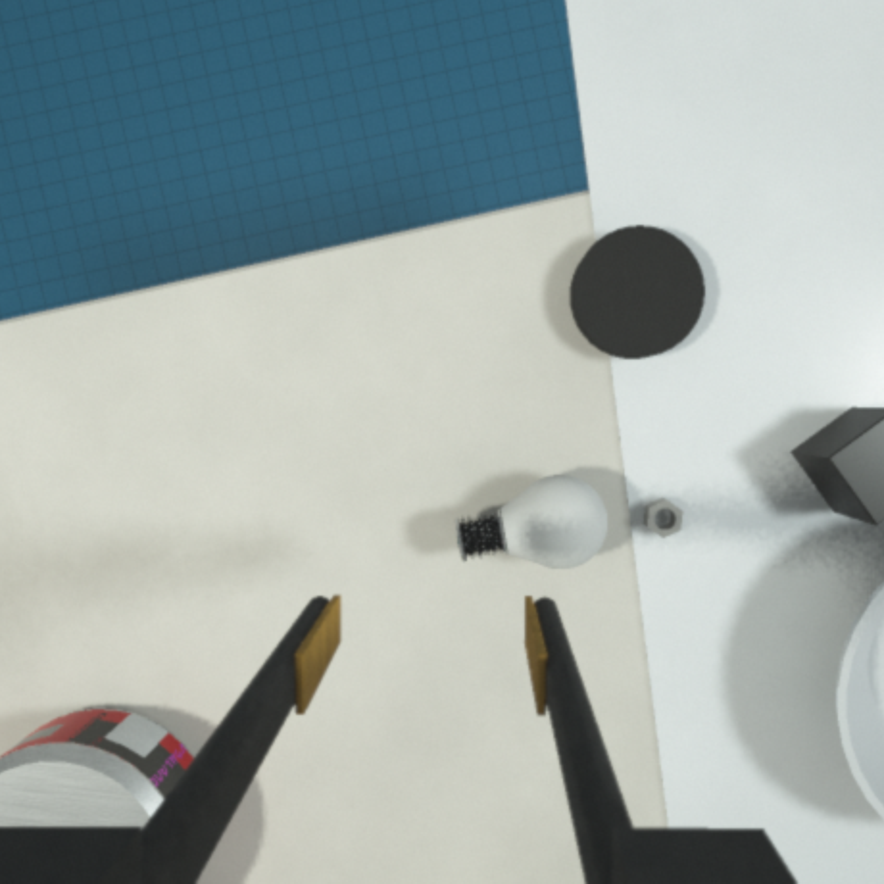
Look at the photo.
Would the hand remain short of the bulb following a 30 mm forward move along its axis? yes
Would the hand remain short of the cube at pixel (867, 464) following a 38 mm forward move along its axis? yes
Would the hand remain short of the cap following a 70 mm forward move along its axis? yes
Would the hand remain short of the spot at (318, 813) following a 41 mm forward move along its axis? yes
